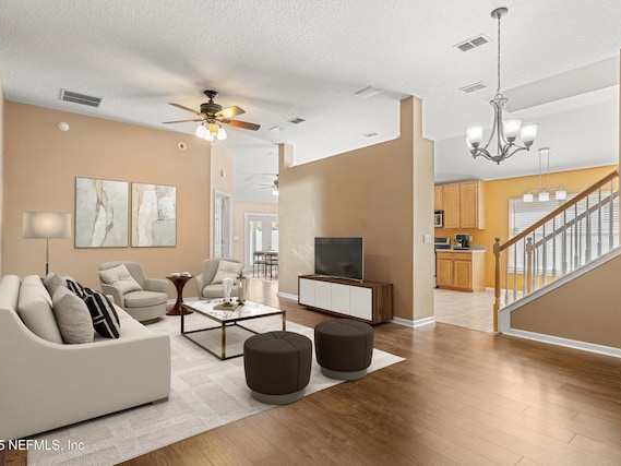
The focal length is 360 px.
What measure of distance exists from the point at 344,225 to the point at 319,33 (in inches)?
126

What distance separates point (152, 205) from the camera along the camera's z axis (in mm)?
6233

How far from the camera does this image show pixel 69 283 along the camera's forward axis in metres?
3.34

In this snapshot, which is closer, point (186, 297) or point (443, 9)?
point (443, 9)

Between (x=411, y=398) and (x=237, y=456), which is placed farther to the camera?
(x=411, y=398)

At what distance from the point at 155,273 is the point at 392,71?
492cm

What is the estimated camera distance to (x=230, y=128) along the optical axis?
6.23m

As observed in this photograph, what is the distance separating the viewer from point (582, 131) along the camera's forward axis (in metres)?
5.97

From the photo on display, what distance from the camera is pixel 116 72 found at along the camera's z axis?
13.7ft

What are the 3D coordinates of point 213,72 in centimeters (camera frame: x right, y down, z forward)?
(-112, -186, 421)

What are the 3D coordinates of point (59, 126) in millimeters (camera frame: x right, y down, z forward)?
(-3707, -1581, 5392)

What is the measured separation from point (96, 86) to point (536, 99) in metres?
5.90

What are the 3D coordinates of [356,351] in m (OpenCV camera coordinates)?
(0.39, 1.02, 3.09)

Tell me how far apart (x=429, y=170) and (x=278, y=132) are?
281cm

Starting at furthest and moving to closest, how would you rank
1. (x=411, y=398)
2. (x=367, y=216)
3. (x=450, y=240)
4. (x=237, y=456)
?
(x=450, y=240), (x=367, y=216), (x=411, y=398), (x=237, y=456)

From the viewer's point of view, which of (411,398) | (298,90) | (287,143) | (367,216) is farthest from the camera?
(287,143)

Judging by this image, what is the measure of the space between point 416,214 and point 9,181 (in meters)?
5.63

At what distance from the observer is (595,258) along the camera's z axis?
3.94 metres

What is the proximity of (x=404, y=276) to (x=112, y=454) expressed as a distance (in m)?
3.89

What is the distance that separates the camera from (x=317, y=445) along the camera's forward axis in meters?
2.15

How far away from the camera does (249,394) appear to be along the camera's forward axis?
2818mm

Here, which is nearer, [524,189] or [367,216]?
[367,216]

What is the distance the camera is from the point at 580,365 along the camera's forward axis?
135 inches
